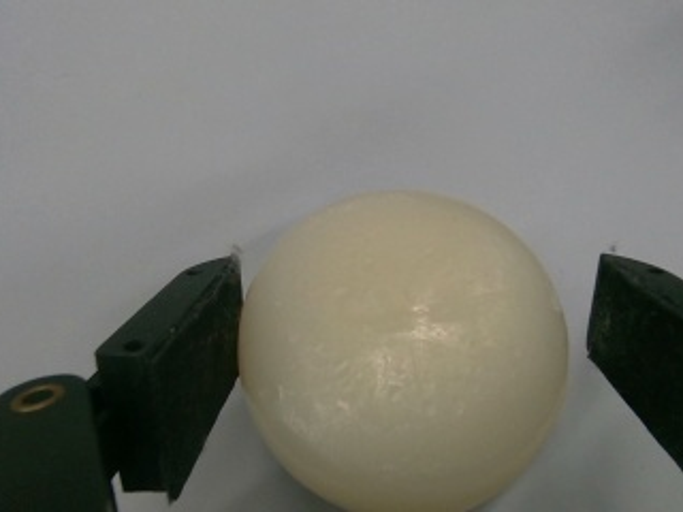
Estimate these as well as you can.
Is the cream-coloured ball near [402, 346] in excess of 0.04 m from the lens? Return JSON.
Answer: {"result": true}
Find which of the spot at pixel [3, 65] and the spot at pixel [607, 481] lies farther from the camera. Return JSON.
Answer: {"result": "spot at pixel [3, 65]"}
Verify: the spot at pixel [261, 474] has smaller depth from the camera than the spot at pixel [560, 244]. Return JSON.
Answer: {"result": true}
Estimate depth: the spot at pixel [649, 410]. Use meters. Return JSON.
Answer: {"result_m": 0.076}
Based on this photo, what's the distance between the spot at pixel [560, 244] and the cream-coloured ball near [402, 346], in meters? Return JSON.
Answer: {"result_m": 0.075}
